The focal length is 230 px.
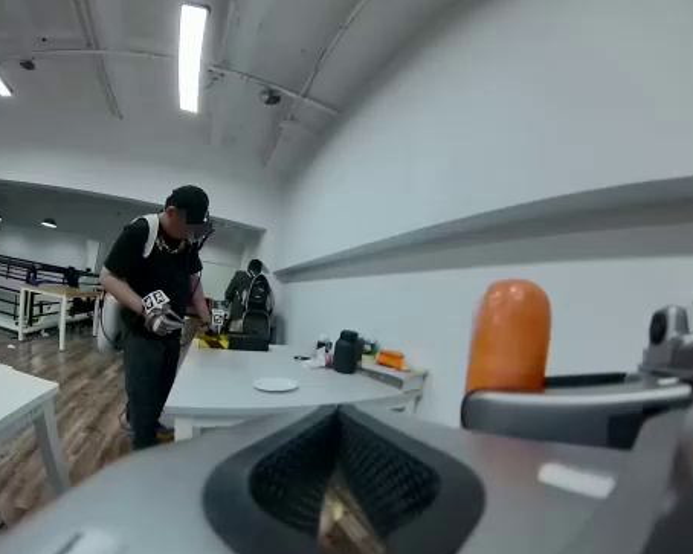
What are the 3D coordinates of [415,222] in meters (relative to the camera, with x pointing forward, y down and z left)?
(1.037, -0.254, -0.320)

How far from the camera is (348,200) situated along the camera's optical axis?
1615mm

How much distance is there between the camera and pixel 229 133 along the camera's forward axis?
2.66 m

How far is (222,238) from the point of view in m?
4.81

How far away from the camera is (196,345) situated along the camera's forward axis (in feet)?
3.63

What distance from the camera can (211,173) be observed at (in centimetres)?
280.2

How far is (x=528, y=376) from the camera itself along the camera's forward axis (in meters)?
0.10

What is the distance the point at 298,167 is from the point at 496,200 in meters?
2.79

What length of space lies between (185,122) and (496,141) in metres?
3.65

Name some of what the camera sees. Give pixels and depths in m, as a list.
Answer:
- carrot (510, 336): 0.104 m
- white plate (278, 385): 0.764 m

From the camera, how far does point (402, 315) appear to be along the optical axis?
1.20 metres

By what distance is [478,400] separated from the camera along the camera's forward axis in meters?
0.09

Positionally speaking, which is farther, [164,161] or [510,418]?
[164,161]

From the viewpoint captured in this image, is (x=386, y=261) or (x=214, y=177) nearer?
(x=386, y=261)

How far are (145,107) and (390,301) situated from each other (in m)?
3.79

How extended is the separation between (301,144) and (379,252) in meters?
2.16

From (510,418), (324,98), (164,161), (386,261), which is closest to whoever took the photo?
(510,418)

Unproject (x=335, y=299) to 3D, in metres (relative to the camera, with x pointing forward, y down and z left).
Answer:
(1.819, 0.183, 0.090)
